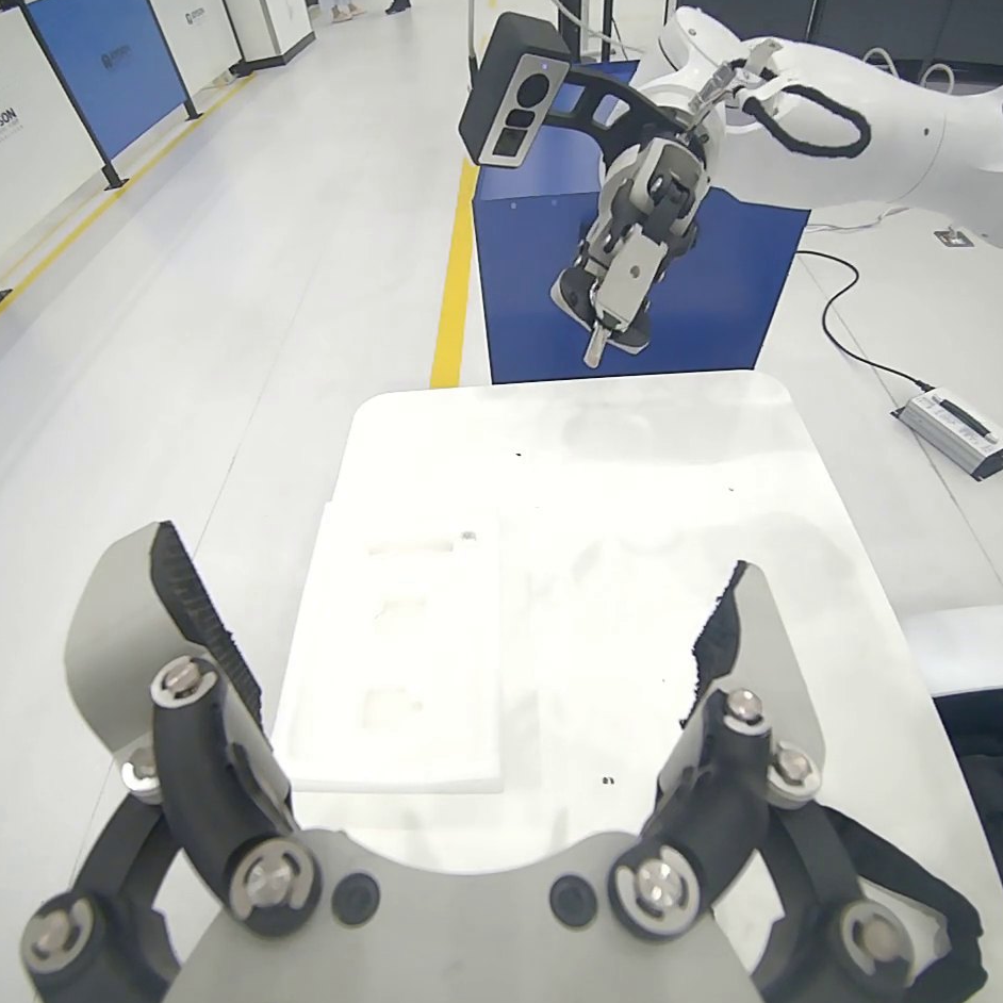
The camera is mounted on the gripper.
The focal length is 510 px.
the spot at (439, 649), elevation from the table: 30 mm.
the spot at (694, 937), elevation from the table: 395 mm.
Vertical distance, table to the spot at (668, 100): 377 mm.
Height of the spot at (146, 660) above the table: 400 mm.
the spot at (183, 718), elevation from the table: 400 mm.
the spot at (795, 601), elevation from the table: 0 mm.
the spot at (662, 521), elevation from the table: 0 mm.
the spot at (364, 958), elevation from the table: 401 mm.
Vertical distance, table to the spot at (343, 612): 32 mm.
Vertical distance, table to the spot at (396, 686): 27 mm.
